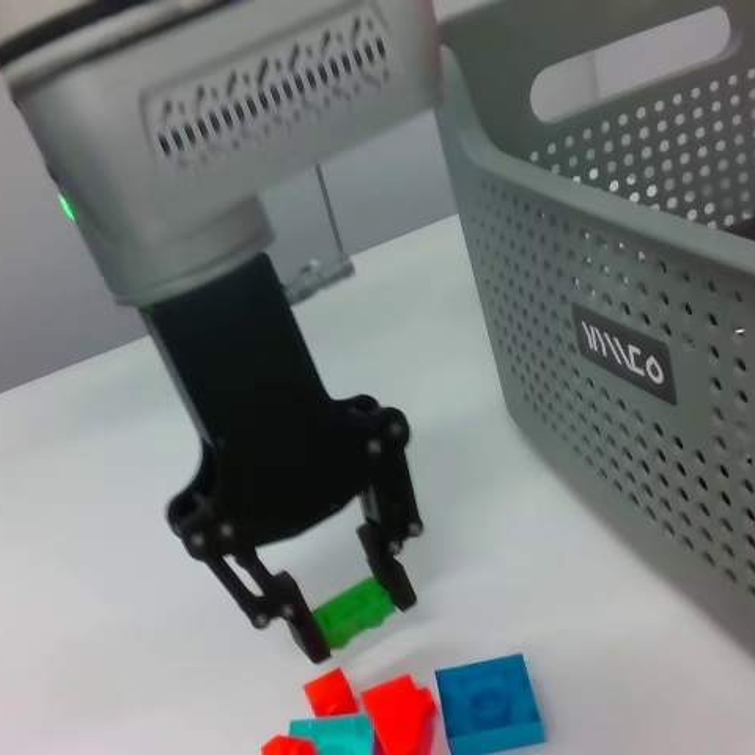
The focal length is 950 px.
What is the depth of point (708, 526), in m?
0.301
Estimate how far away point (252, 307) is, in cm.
28.1
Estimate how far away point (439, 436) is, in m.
0.480
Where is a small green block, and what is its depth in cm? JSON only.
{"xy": [353, 611], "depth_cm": 35.6}
